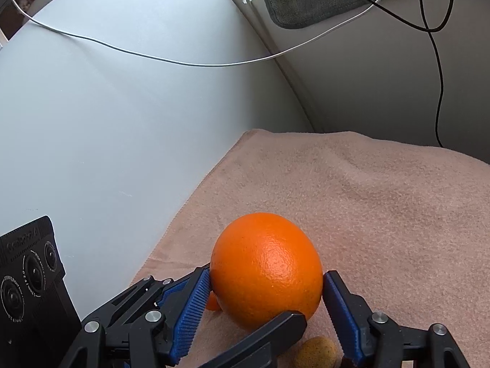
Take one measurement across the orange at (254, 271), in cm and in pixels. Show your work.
Real size ≈ 5.8 cm
Opposite edges: (210, 280), (319, 258)
Size in the image = √((319 - 210)² + (280 - 258)²) = 111 px
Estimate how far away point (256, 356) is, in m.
0.073
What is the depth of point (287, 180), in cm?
22.8
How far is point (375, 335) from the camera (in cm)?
6.6
